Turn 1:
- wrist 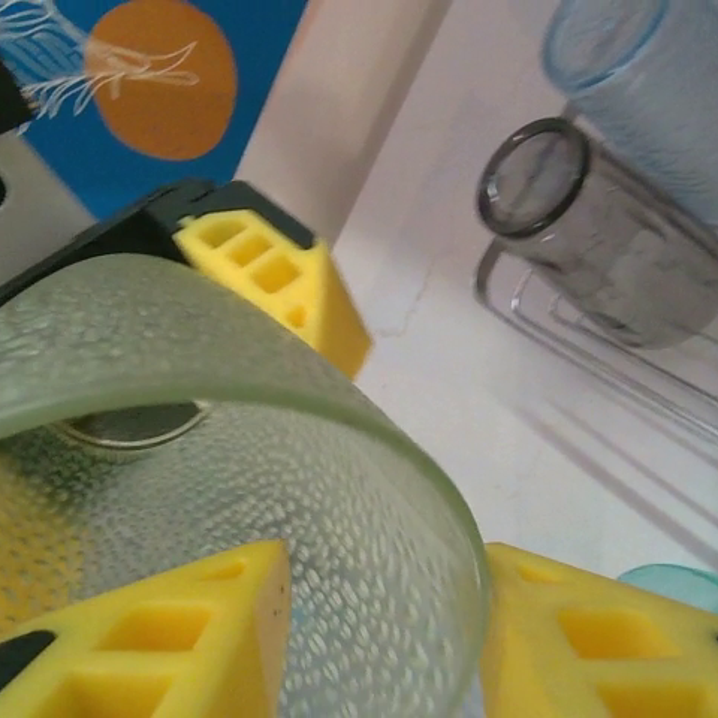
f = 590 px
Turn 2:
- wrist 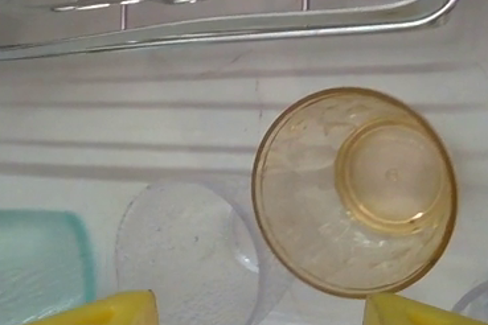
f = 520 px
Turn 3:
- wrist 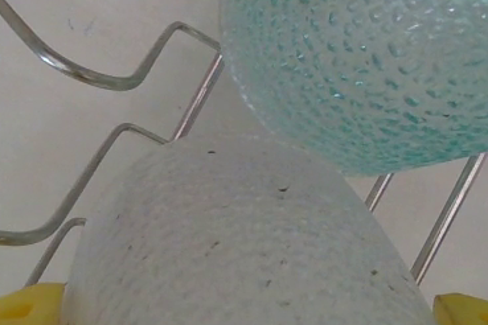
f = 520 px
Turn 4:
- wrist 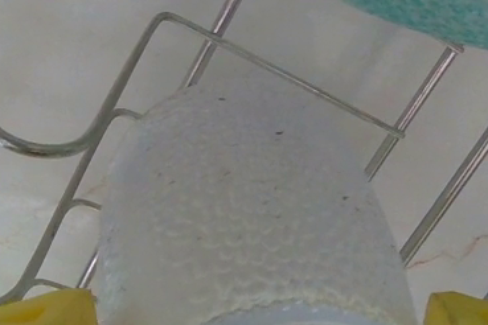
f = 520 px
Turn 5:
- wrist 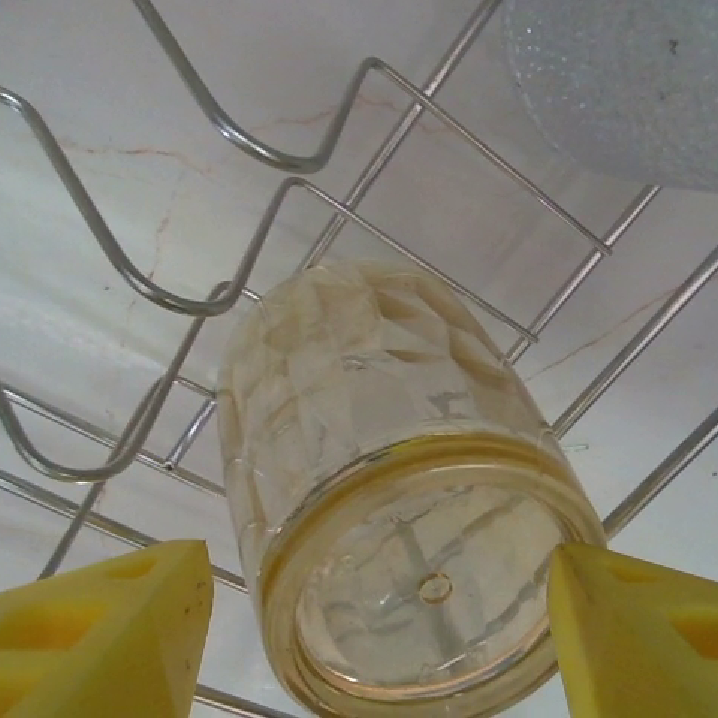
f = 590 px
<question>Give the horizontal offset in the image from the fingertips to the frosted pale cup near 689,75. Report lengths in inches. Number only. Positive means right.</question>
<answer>+1.7</answer>
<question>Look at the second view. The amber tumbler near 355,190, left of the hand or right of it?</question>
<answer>right</answer>
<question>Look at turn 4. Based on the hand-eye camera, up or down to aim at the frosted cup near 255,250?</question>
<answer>up</answer>
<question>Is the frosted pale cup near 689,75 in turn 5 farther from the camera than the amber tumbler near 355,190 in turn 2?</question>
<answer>No.</answer>
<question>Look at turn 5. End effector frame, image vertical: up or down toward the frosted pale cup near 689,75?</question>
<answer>up</answer>
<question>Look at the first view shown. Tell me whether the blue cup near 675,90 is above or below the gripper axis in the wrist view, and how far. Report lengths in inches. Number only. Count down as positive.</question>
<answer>-2.5</answer>
